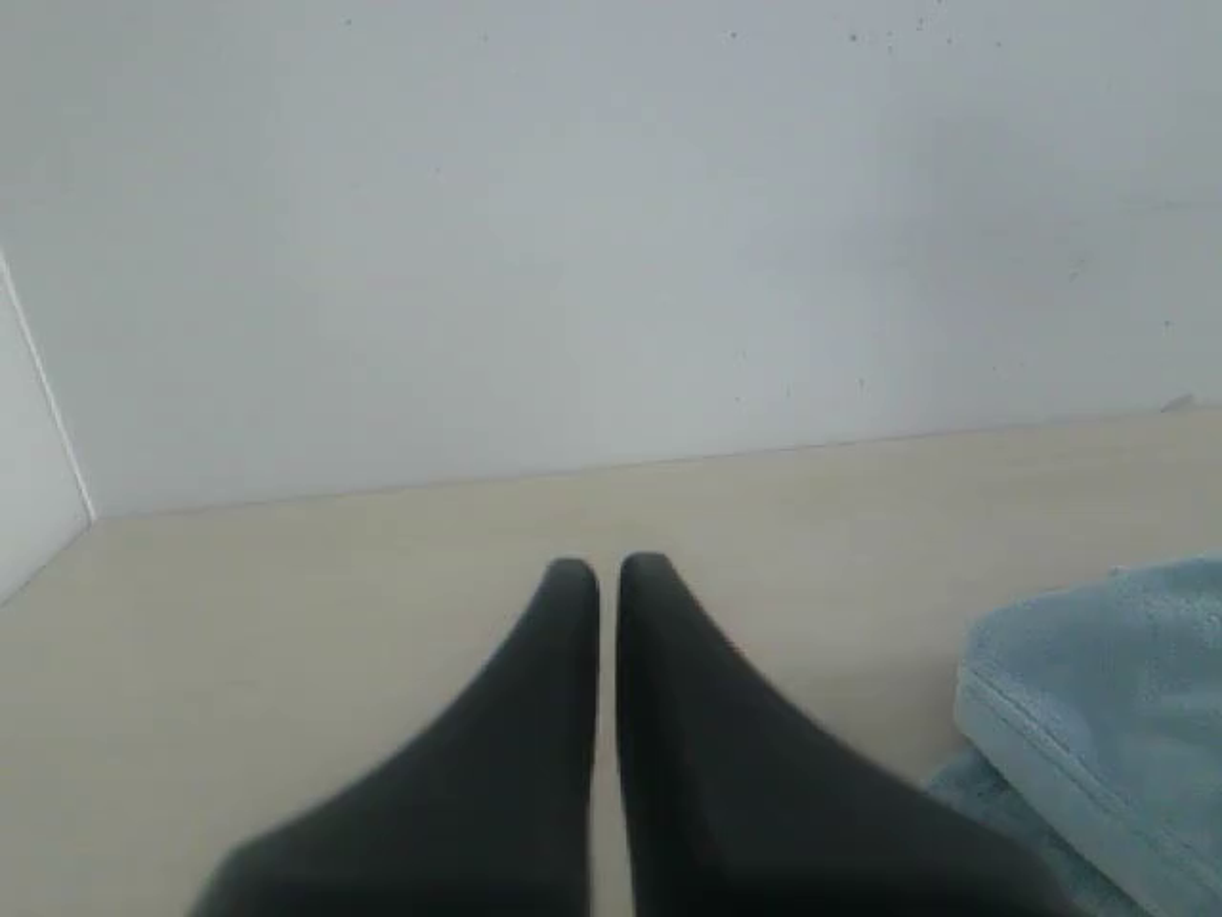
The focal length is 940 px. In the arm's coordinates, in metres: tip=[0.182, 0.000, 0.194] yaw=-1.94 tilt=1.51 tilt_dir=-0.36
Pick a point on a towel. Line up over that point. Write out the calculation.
Towel: pixel (1108, 707)
Going straight down, the gripper lands: below the picture
Error right in the picture ≈ 0.182 m
Error up in the picture ≈ 0.213 m
Picture right, in the arm's axes = (cos(yaw), sin(yaw)) = (cos(-1.94), sin(-1.94)) = (-0.361, -0.933)
Picture up, in the arm's axes = (-sin(yaw), cos(yaw)) = (0.933, -0.361)
Move = error right × picture right + error up × picture up = 0.182 × (-0.361, -0.933) + 0.213 × (0.933, -0.361) = (0.133, -0.247) m
New position = tip + move = (0.182, 0.000) + (0.133, -0.247) = (0.315, -0.247) m
Length of the move = √(0.133² + (-0.247)²) = 0.281 m
Lined up to begin with (within 0.02 m)? 0.281 ≥ 0.02, so no
